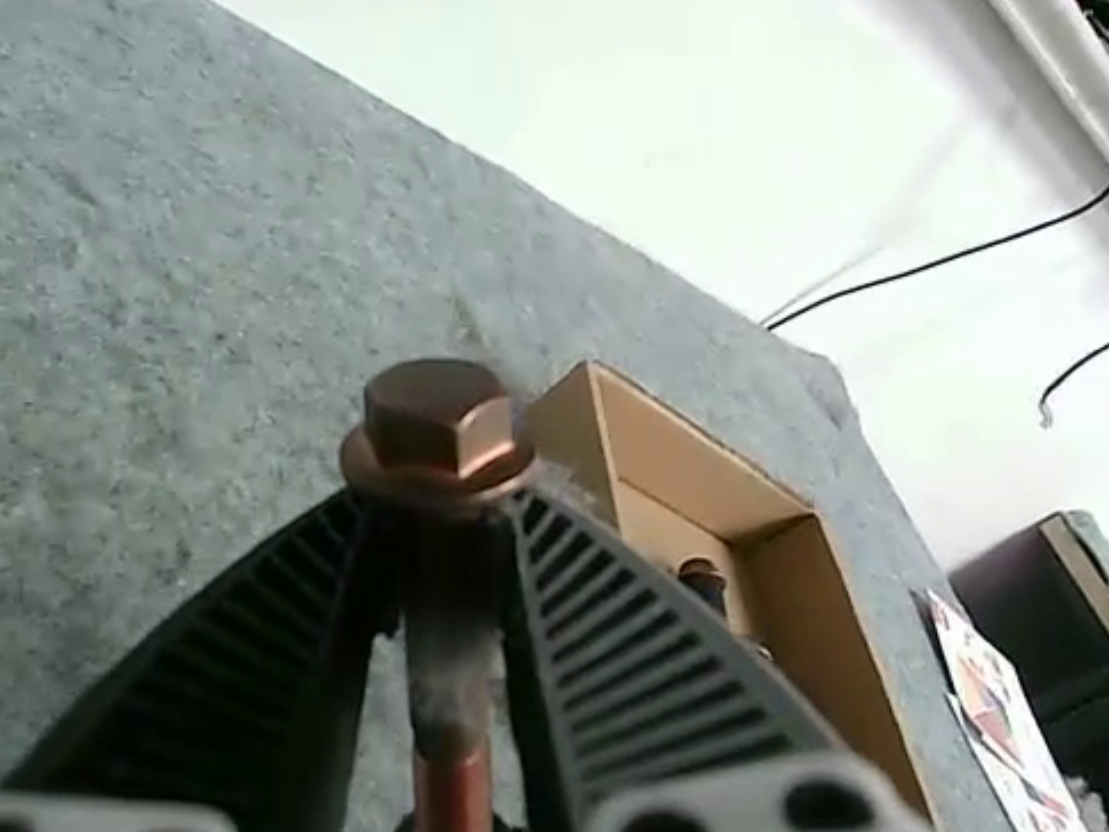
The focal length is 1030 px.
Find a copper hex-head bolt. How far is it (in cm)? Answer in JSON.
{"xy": [437, 442], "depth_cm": 10.2}
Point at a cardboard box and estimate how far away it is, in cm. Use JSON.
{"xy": [682, 497], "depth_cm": 44.0}
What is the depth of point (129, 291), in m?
0.29
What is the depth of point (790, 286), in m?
0.71
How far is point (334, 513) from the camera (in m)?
0.12
